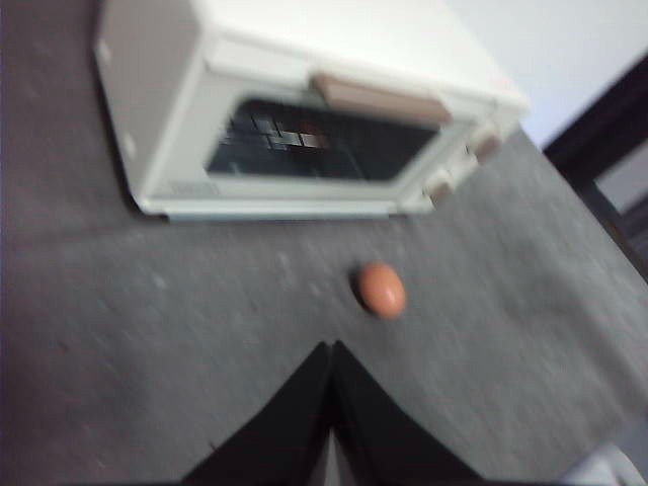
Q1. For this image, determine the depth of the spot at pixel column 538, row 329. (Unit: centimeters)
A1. 61.7

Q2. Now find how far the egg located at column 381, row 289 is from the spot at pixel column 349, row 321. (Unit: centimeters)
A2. 4.6

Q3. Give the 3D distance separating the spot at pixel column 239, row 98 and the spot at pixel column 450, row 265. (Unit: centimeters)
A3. 38.1

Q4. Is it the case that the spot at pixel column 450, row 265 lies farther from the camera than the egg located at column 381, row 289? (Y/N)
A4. Y

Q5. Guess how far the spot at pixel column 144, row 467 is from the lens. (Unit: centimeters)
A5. 29.3

